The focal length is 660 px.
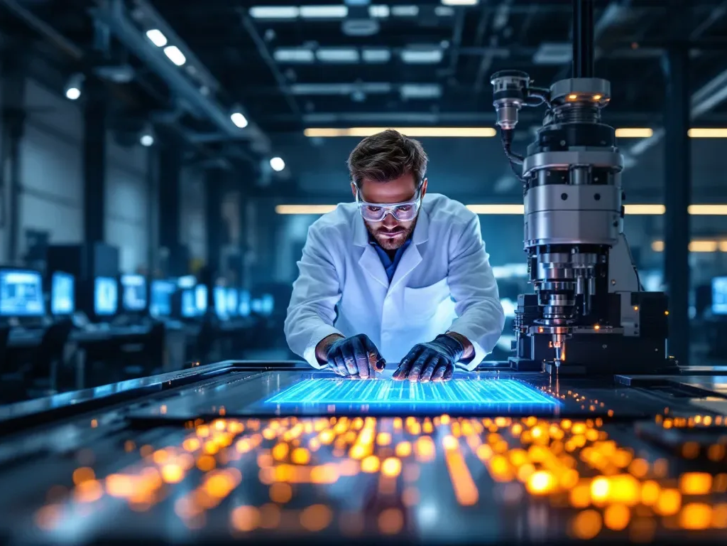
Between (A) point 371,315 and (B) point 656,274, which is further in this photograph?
(B) point 656,274

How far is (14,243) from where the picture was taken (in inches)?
297

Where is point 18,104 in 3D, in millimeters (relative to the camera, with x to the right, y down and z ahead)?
(-3850, -1886, 7507)

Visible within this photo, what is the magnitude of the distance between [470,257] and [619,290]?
1.88 feet

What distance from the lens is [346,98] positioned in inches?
410

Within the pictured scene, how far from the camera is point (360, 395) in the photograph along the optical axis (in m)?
1.17

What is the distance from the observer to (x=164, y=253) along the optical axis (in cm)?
1096

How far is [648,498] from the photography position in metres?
0.58

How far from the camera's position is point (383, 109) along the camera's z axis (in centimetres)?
1037

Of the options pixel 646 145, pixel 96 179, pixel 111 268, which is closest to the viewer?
pixel 111 268

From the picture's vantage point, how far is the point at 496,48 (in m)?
7.80

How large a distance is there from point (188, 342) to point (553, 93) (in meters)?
7.57

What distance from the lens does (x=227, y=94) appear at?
9.42 meters

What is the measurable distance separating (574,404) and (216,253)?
1134 cm

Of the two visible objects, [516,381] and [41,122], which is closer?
[516,381]

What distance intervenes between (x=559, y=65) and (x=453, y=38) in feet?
6.09

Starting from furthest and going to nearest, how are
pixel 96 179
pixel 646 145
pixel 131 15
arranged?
1. pixel 646 145
2. pixel 96 179
3. pixel 131 15

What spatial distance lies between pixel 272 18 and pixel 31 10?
245cm

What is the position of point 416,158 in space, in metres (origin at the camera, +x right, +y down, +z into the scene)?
(0.15, -0.32, 1.84)

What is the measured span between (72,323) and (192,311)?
171 inches

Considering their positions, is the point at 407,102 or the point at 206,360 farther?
the point at 407,102

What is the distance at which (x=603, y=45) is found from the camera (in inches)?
262

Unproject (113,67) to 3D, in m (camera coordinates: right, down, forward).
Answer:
(-2.39, -1.96, 6.39)
